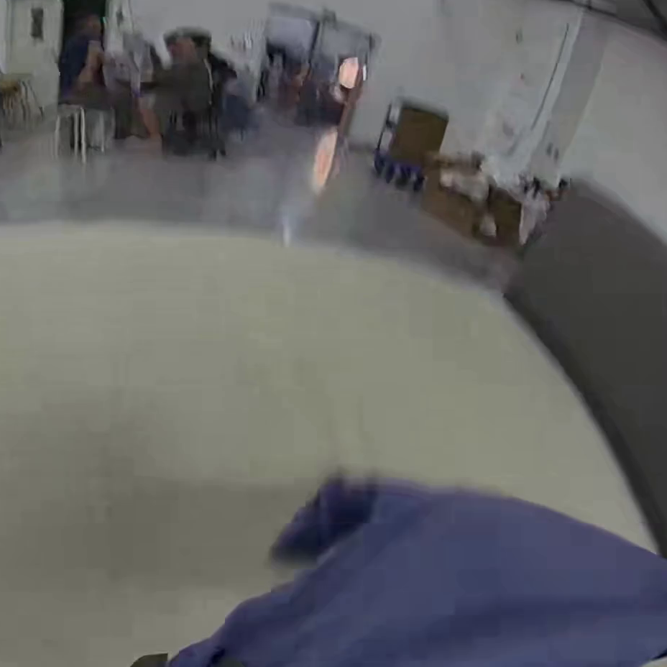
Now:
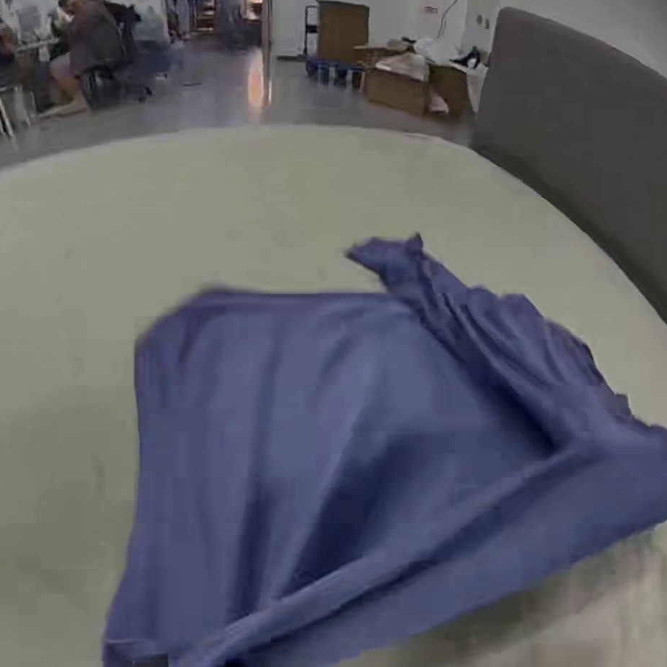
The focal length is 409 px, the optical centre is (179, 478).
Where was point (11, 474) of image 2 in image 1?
[32, 562]
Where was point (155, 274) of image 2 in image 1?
[184, 403]
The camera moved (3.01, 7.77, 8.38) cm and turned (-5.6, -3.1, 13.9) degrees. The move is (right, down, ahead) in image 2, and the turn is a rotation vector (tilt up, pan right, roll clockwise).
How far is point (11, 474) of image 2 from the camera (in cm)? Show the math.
In image 1: (32, 562)
Lens distortion: too large to triangulate
Depth ≈ 30.8 cm
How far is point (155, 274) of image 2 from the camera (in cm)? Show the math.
In image 1: (184, 403)
Lens distortion: too large to triangulate
Depth ≈ 41.0 cm
